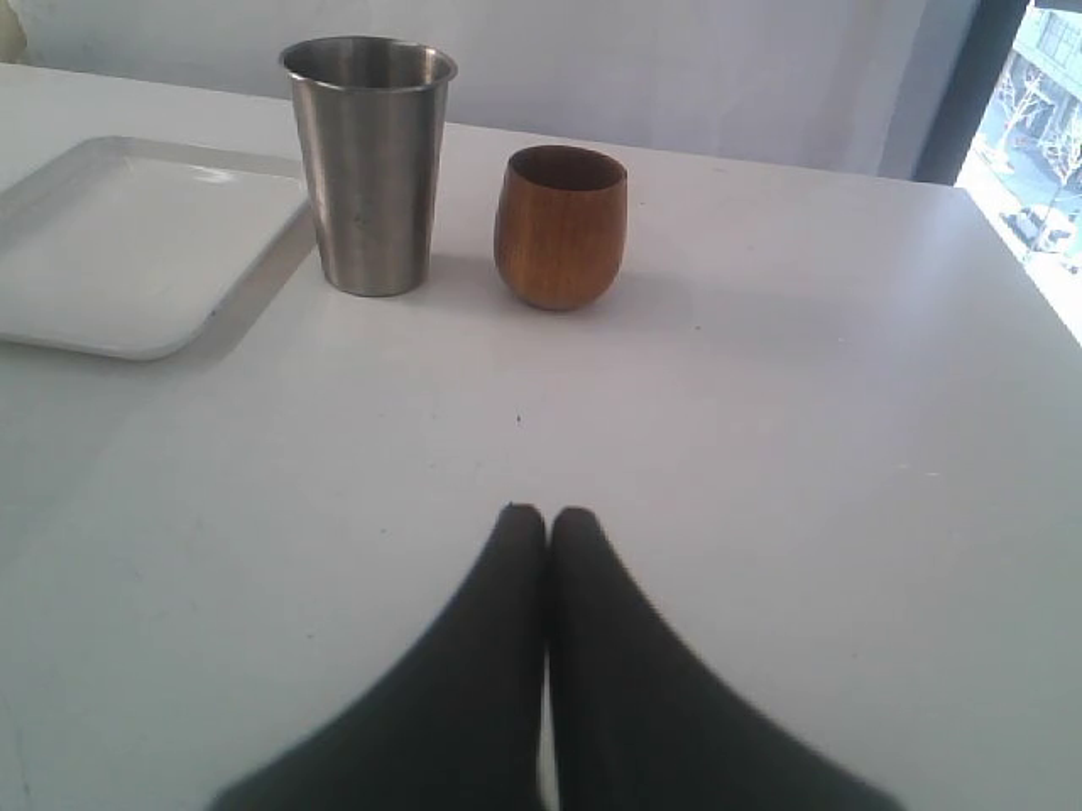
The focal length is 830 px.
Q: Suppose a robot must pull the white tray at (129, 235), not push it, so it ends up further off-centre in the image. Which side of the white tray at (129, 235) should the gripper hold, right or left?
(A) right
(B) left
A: (B)
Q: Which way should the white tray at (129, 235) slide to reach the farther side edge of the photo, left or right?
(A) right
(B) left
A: (A)
